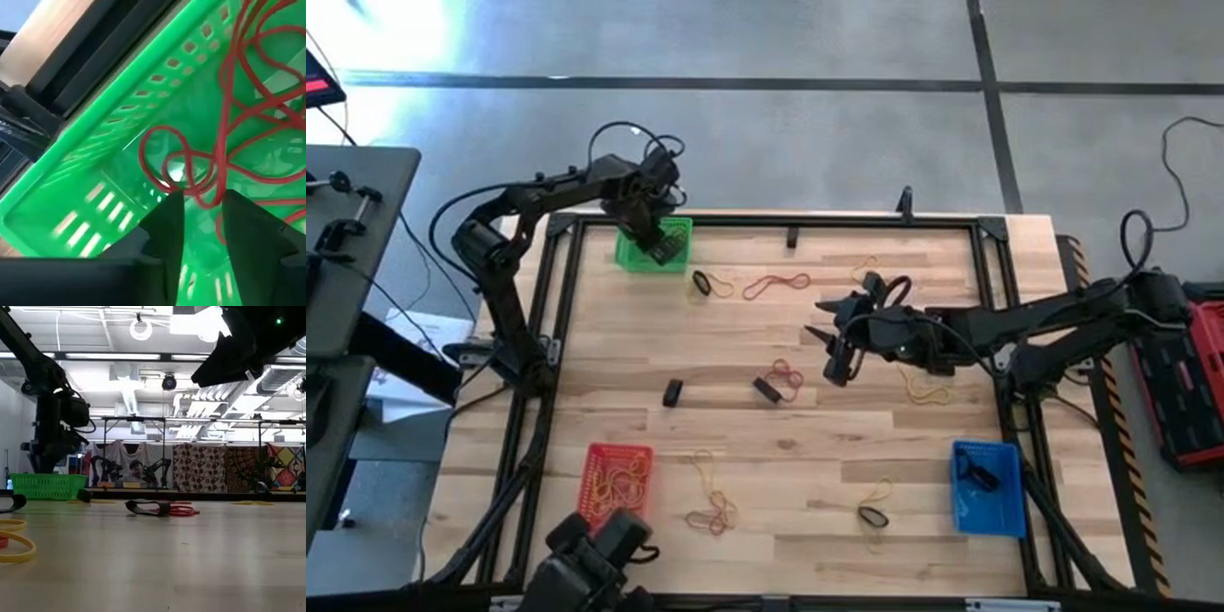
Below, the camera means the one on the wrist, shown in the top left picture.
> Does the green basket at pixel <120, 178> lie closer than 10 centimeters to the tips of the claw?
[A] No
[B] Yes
B
